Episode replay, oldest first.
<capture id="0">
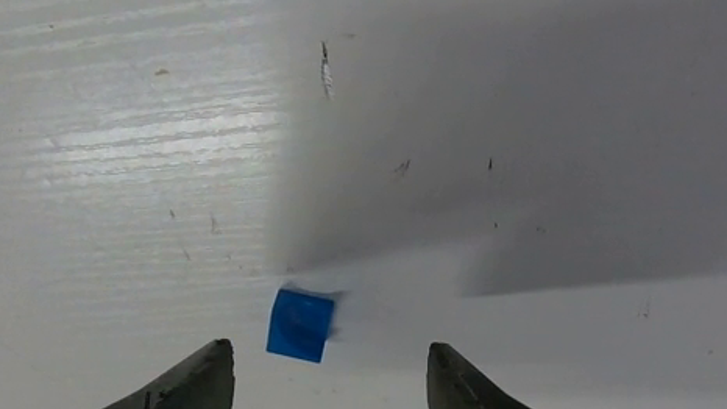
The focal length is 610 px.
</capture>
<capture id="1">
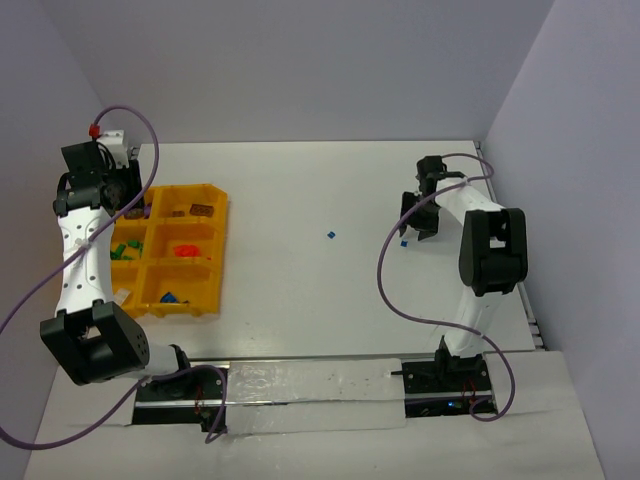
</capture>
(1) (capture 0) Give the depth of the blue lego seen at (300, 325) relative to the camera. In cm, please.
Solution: I'd estimate 16.9cm.
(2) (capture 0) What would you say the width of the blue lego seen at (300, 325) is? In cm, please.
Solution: Maybe 1.8cm.
